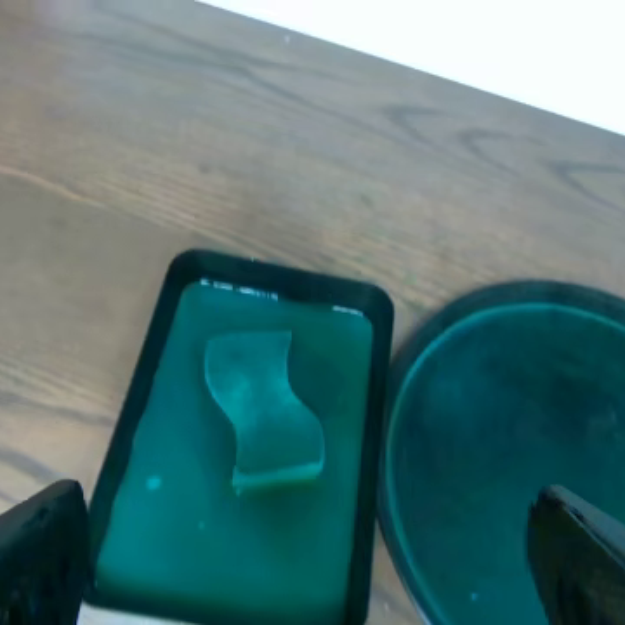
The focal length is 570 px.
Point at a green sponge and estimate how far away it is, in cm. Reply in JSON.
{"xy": [280, 436], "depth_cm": 41.2}
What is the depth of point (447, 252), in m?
0.555
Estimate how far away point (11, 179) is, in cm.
53.1
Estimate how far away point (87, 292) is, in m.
0.483
